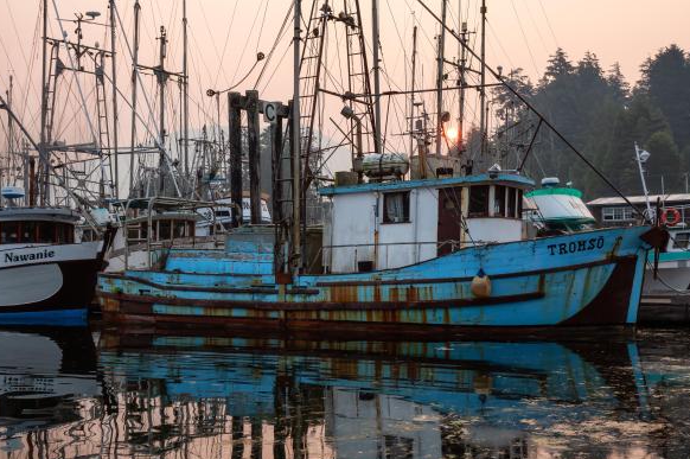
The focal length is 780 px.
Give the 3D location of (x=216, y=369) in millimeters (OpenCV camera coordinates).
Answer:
(-2226, 2421, 13466)

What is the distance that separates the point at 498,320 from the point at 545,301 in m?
1.12

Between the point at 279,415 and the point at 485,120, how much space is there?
30.6 meters

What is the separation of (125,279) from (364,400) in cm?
1342

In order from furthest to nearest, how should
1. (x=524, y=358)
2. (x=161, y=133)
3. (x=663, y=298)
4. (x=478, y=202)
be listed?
1. (x=161, y=133)
2. (x=663, y=298)
3. (x=478, y=202)
4. (x=524, y=358)

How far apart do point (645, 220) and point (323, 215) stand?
26.6 feet

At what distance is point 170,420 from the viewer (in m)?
9.11

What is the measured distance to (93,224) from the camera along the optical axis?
24.3 m

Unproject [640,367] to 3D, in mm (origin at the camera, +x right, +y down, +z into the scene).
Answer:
(5074, 2359, 13327)

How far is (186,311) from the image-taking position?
20.8 meters

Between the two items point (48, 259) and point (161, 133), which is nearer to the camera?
point (48, 259)

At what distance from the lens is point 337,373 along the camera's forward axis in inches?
504

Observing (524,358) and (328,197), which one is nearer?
(524,358)

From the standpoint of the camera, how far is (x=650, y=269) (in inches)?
998

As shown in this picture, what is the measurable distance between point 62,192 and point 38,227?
18.2 metres

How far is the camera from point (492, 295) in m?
17.1

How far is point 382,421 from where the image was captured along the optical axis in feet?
29.3

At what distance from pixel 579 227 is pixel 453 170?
1095cm

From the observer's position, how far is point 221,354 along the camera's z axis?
1568cm

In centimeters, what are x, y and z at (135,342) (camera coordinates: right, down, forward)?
(-501, 270, 1865)

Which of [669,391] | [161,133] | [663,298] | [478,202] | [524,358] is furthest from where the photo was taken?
[161,133]

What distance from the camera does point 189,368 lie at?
13.6m

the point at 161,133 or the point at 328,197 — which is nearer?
the point at 328,197
